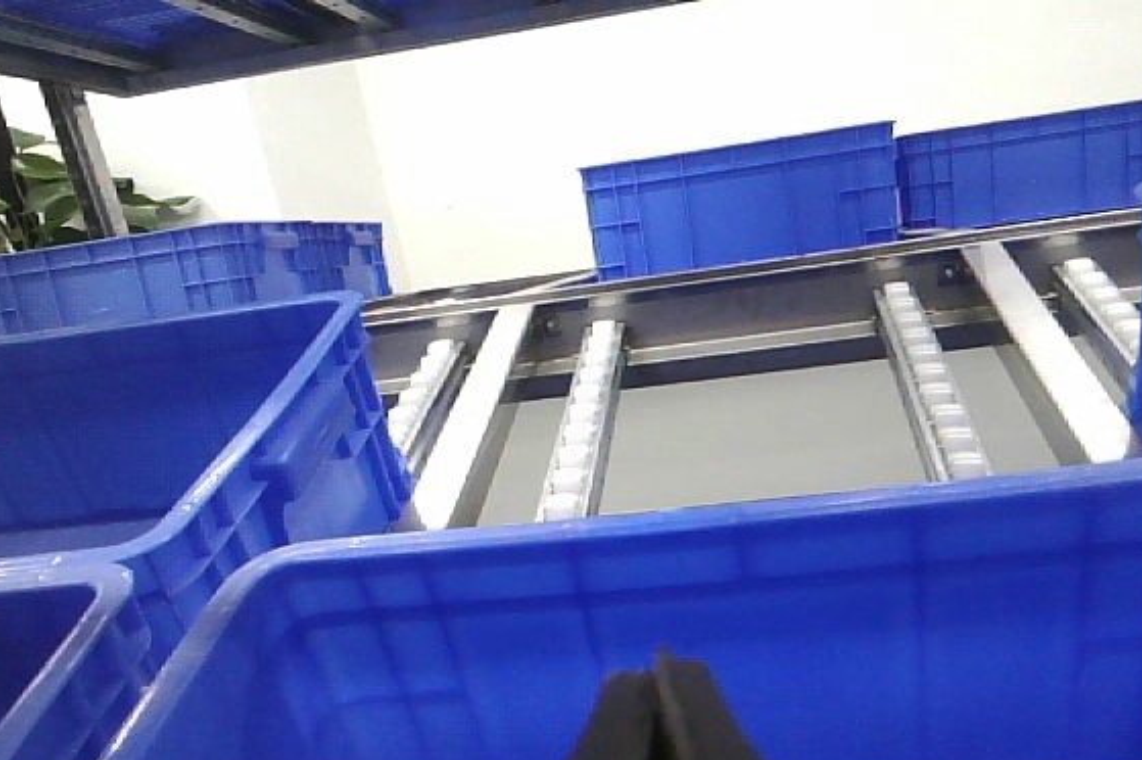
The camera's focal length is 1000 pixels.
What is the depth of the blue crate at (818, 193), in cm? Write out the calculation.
True size ~ 42.2 cm
Edges: (591, 226), (894, 180)
Apparent size = sqrt((894 - 591)**2 + (226 - 180)**2) = 306 px
Distance = focal length * true size / apparent size = 1000 * 42.2 / 306 = 137.9 cm
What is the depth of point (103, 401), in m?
0.776
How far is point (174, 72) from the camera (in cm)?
197.1
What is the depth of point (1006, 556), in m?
0.403
